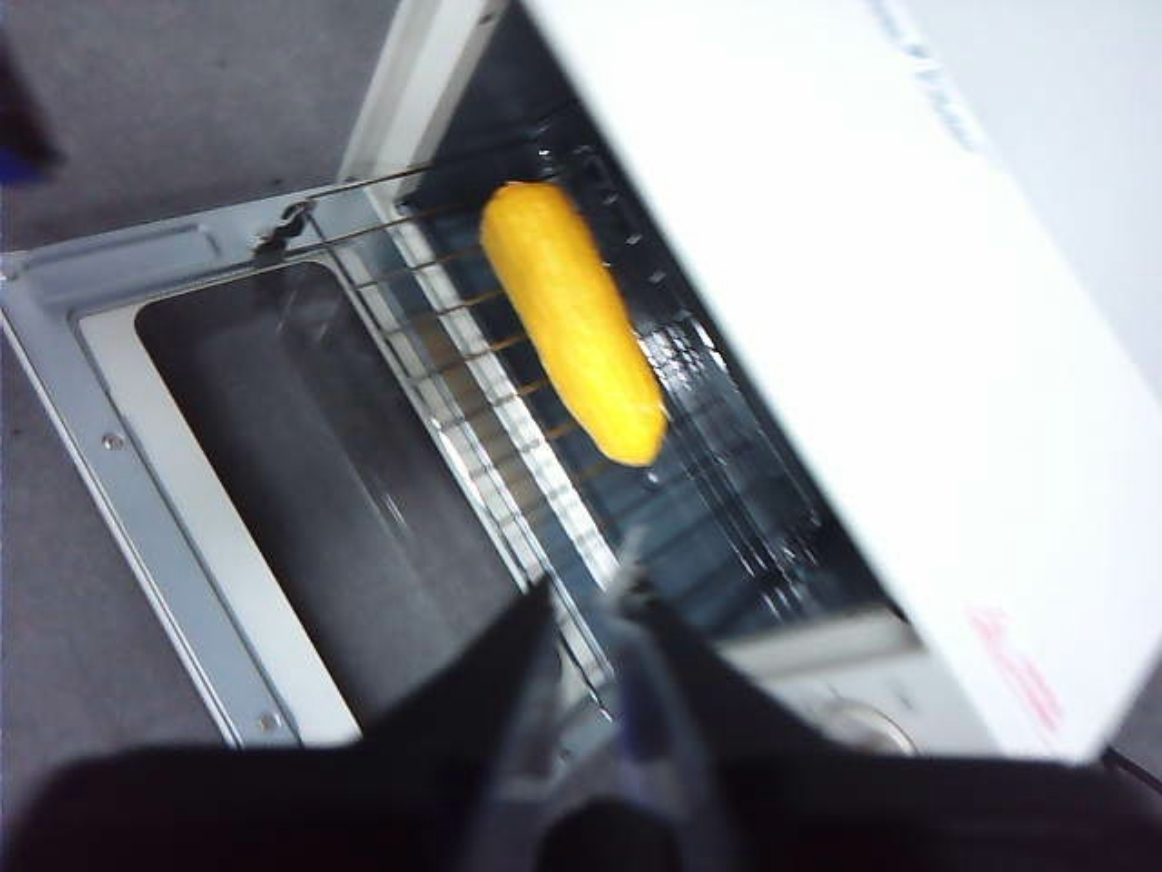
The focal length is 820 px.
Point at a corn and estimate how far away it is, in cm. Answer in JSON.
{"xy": [541, 253], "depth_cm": 34.6}
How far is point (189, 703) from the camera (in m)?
0.33
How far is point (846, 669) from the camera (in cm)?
28.4
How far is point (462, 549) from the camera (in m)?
0.40
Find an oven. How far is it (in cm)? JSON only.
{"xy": [897, 500], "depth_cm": 26.4}
